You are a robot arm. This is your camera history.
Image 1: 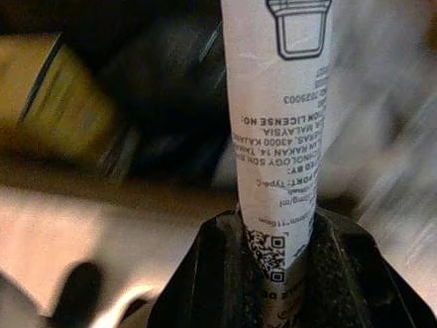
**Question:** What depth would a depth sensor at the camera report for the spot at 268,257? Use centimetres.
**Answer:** 7.4 cm from the camera.

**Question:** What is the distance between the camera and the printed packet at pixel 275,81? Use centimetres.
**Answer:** Roughly 6.2 cm from the viewpoint.

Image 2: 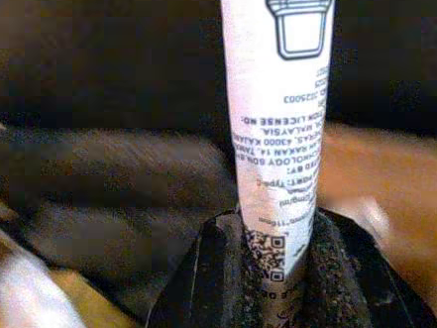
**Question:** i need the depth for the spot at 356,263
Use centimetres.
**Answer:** The camera is 6.9 cm from the spot at 356,263.

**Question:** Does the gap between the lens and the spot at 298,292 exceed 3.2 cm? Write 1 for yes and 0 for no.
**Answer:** 1

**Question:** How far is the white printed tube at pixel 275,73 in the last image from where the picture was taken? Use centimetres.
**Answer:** Close to 6.2 cm.

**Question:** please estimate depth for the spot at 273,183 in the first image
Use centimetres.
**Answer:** It's roughly 6.7 cm from the lens.

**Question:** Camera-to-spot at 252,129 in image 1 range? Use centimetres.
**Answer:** 6.5 cm, roughly.

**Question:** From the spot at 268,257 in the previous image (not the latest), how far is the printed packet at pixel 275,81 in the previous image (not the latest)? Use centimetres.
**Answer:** The distance is about 3.2 cm.

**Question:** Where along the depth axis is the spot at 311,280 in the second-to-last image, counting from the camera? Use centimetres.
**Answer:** The camera is 7.7 cm from the spot at 311,280 in the second-to-last image.

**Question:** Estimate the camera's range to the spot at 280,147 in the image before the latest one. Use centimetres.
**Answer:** Estimated at 6.5 cm.

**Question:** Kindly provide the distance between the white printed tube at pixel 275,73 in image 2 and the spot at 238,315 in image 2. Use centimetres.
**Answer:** approx 3.8 cm

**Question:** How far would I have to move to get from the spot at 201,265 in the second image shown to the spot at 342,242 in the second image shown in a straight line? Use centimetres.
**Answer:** They're about 2.6 cm apart.

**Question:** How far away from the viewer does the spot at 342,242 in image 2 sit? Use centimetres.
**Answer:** 7.3 cm from the camera.

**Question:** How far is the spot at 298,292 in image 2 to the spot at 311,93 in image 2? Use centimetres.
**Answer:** roughly 4.0 cm

